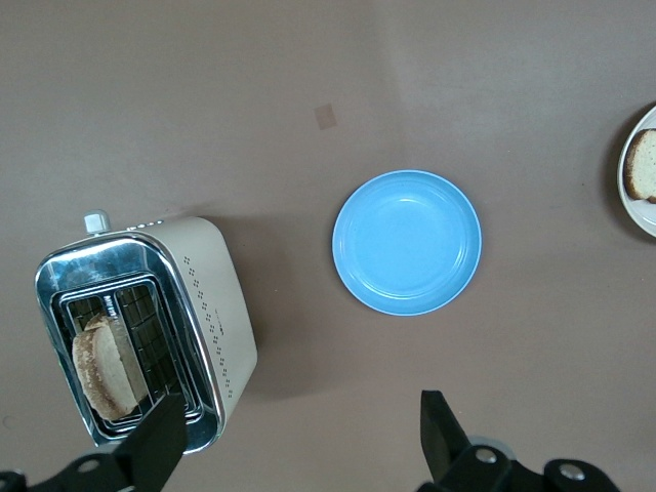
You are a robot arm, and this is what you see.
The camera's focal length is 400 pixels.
In a copy of this image mirrored left-to-right, is the slice located at (641,154) to the right or left of the toaster located at (162,277)?
[A] right [B] left
B
Which sideways nudge to the slice located at (641,154) is the risky one with the toaster located at (162,277) nearby, left or right from the camera's view?
[A] right [B] left
B
